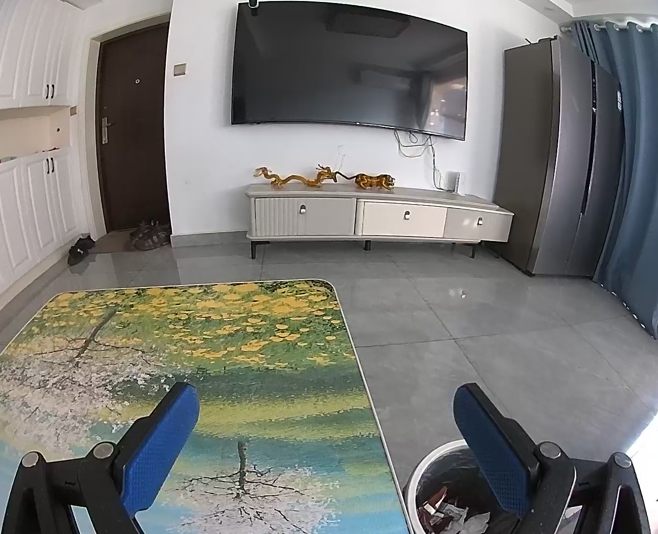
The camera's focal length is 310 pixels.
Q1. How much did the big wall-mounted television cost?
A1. Can't tell from the photo.

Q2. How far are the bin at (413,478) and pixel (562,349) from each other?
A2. 1187 millimeters

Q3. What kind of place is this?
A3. It looks like a living room in a home.

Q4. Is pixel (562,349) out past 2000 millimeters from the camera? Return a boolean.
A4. false

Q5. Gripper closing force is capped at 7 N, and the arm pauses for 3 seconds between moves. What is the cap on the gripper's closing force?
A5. 7 N.

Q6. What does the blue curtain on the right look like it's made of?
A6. Fabric.

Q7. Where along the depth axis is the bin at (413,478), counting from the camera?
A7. 368 millimeters

